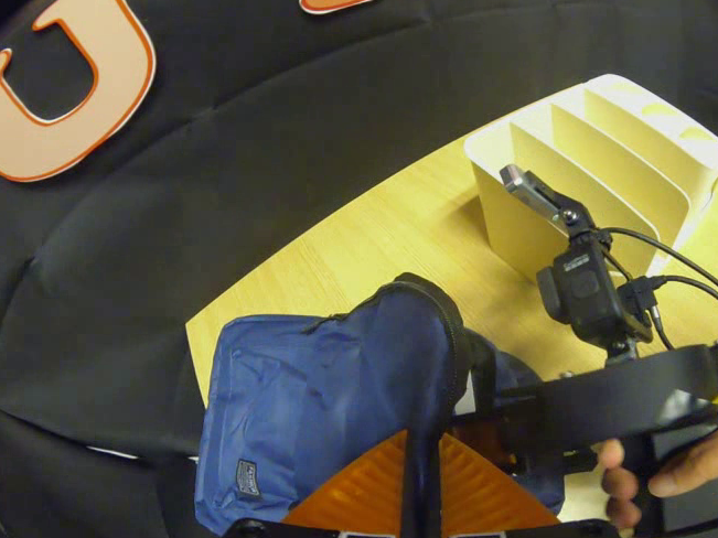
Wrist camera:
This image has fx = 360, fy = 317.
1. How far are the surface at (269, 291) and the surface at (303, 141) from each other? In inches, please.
Around 11.7 in, point to point.
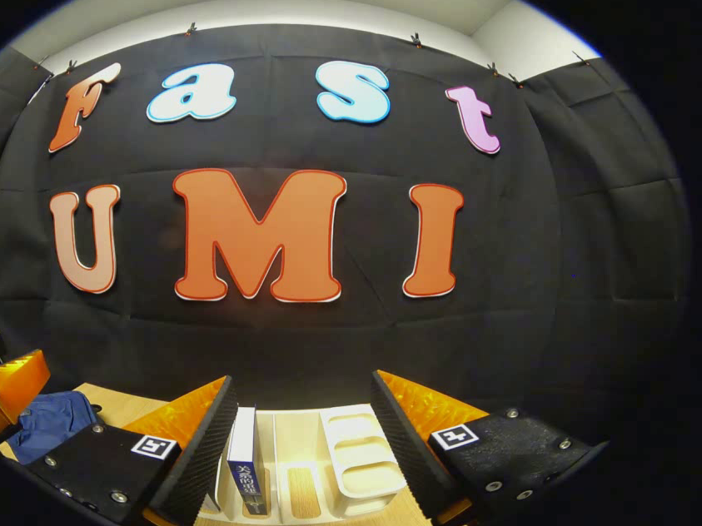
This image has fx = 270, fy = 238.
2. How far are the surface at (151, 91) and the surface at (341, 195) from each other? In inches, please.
Around 26.2 in, point to point.
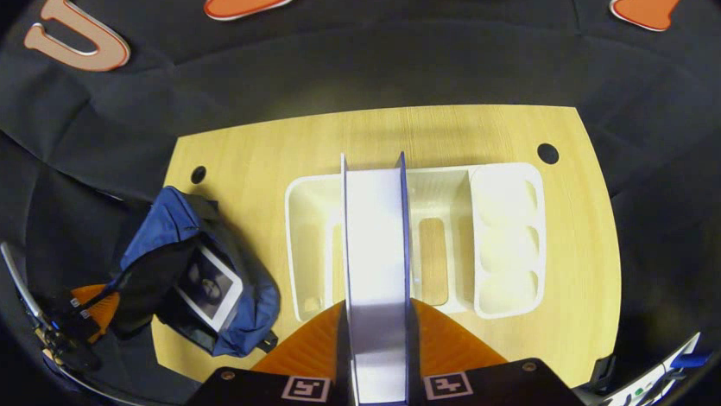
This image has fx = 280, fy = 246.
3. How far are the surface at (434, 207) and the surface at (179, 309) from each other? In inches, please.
Around 23.9 in, point to point.
